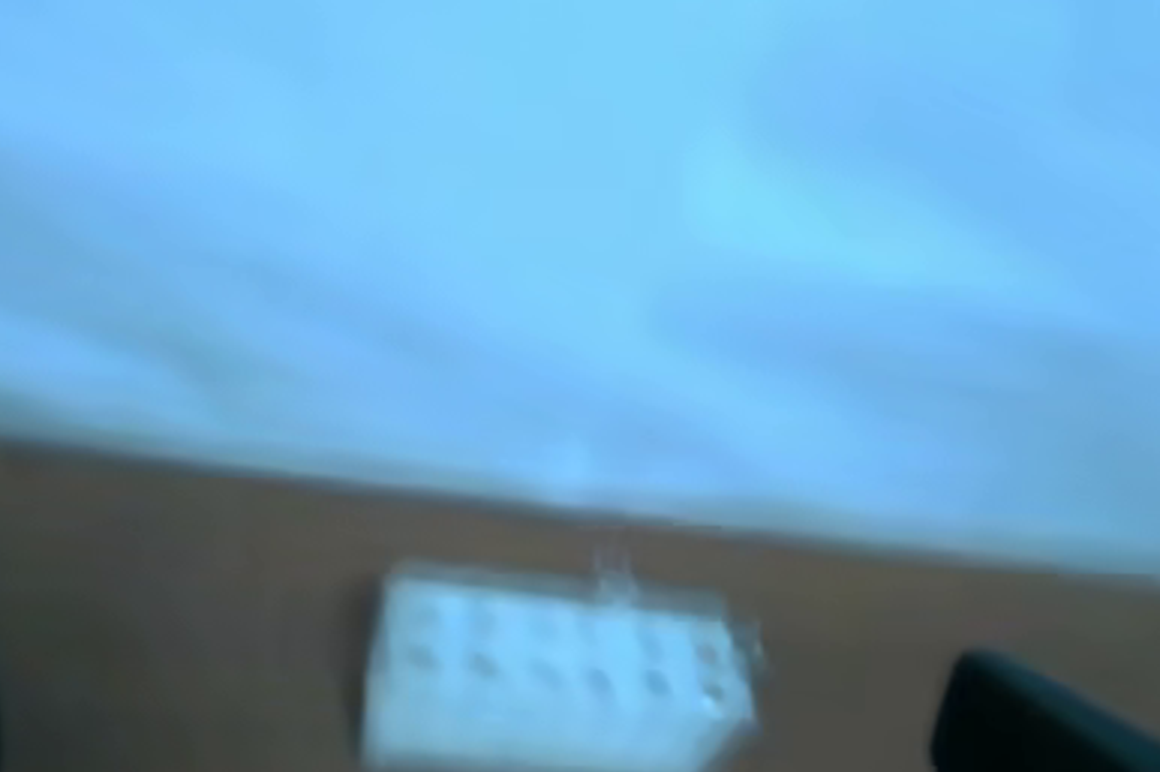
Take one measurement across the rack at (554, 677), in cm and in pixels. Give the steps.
True size ≈ 18.8 cm
Edges: (368, 664), (757, 704)
Apparent size = √((757 − 368)² + (704 − 664)²) = 391 px
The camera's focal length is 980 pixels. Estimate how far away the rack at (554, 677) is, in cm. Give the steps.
Distance from the camera = focal length × true size / apparent size = 980 × 18.8 / 391 = 47.1 cm
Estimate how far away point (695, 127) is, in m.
0.475
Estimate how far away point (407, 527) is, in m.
0.606
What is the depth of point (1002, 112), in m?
0.471
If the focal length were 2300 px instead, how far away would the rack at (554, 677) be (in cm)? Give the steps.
Distance from the camera = focal length × true size / apparent size = 2300 × 18.8 / 391 = 110.6 cm
